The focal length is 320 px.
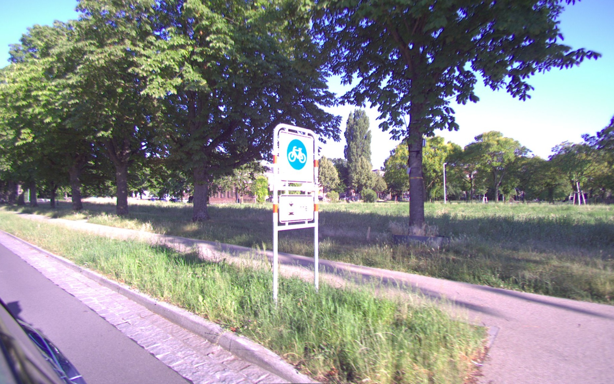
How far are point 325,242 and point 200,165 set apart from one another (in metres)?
6.48

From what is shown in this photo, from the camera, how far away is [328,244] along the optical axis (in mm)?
8619

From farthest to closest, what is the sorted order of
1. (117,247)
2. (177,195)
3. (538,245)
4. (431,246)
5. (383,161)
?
(177,195) → (383,161) → (117,247) → (538,245) → (431,246)

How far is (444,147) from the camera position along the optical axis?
119 ft

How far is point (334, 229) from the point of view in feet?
43.4

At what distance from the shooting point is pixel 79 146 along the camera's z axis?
74.8 ft

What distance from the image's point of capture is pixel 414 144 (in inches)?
303

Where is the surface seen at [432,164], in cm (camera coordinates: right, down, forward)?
(1425, -277, 3488)

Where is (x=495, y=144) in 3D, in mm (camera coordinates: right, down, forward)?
(19341, -4522, 31867)

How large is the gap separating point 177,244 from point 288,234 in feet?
11.9

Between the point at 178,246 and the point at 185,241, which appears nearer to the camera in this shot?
the point at 178,246

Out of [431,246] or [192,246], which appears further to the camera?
[192,246]

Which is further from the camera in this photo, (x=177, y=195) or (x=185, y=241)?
(x=177, y=195)

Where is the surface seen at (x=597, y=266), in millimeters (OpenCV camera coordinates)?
(5182, 1280, 5598)

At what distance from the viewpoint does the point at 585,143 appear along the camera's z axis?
110 ft

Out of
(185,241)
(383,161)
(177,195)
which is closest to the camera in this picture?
(185,241)

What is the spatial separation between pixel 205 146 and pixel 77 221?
13610mm

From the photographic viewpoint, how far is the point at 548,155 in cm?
3672

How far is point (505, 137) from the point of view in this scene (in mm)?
33195

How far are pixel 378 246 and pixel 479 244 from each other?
2455mm

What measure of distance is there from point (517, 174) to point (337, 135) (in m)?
37.0

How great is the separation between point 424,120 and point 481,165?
30556mm

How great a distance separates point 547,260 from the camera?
6048 mm
